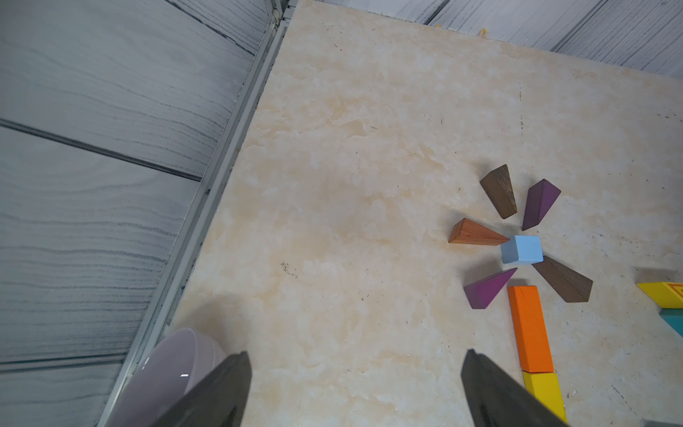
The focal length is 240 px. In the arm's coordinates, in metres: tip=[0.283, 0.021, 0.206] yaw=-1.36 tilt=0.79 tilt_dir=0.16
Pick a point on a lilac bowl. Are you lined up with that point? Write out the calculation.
Lilac bowl: pixel (174, 365)
Spot straight below the gripper: (342, 327)
Error right in the picture: about -0.177 m
Error up in the picture: about -0.033 m
Picture right, in the arm's axes = (cos(yaw), sin(yaw)) = (cos(-1.36), sin(-1.36)) = (0.209, -0.978)
Picture up, in the arm's axes = (-sin(yaw), cos(yaw)) = (0.978, 0.209)
Move = error right * picture right + error up * picture up = -0.177 * (0.209, -0.978) + (-0.033) * (0.978, 0.209) = (-0.069, 0.166) m
New position = tip + move = (0.283, 0.021) + (-0.069, 0.166) = (0.214, 0.187) m
Distance to move = sqrt((-0.069)^2 + 0.166^2) = 0.180 m
Lined up (within 0.02 m)? 0.180 >= 0.02, so no
